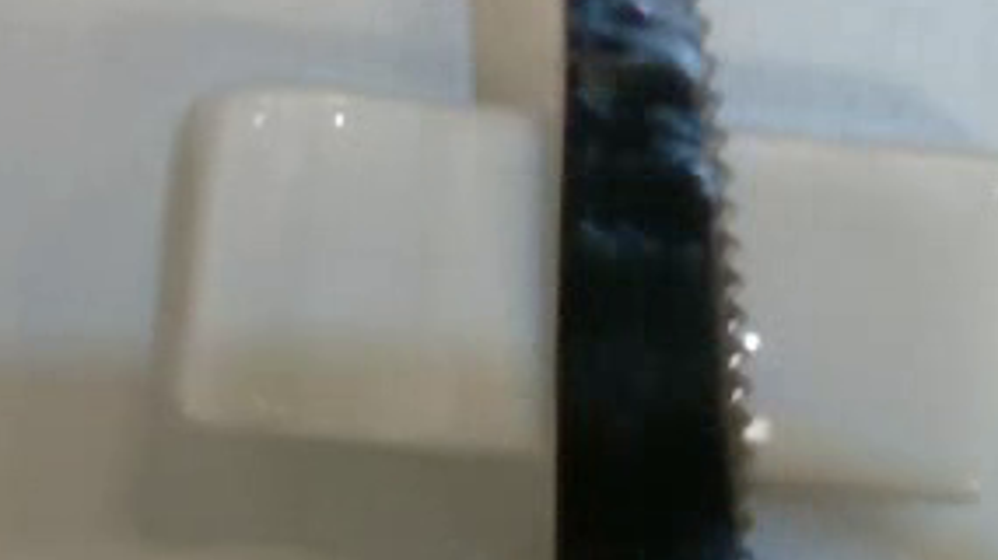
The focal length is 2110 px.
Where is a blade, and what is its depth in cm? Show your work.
Pixel: (653, 383)
Endpoints: (560, 262), (728, 261)
Span in the image = √((728 - 560)² + (262 - 261)²) = 168 px
True span ≈ 1.4 cm
Distance from the camera = focal length · true span / span in the image = 2110 · 1.4 / 168 = 17.6 cm
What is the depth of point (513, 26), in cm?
20.1
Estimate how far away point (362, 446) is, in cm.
20.8
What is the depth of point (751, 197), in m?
0.19
